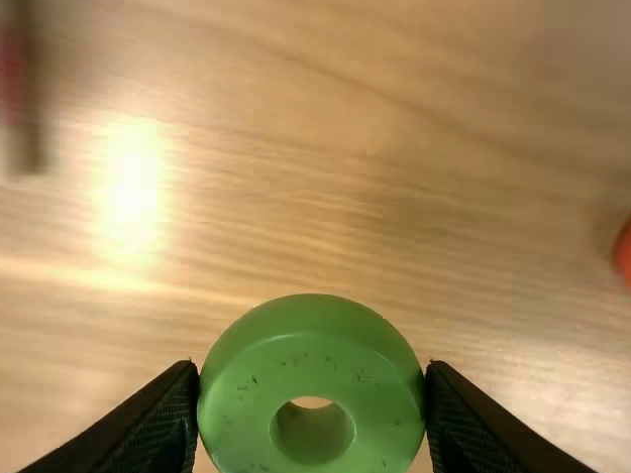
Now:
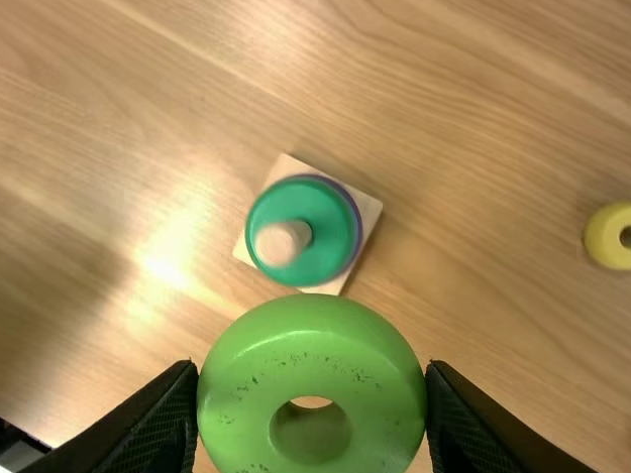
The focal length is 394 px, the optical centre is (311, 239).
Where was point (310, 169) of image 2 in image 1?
out of view
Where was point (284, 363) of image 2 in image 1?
moved
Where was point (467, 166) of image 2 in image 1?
out of view
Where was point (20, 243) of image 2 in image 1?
out of view
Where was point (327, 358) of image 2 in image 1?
moved
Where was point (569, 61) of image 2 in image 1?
out of view
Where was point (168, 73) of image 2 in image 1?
out of view
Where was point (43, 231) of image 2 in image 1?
out of view
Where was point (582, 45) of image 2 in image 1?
out of view
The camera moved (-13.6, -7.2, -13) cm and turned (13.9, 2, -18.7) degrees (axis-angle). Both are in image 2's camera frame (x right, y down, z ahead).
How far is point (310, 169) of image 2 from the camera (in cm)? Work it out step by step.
In image 1: out of view, so can't triangulate
Depth: about 27.9 cm
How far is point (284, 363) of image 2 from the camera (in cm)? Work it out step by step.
In image 1: it moved, so can't triangulate
Depth: about 8.1 cm
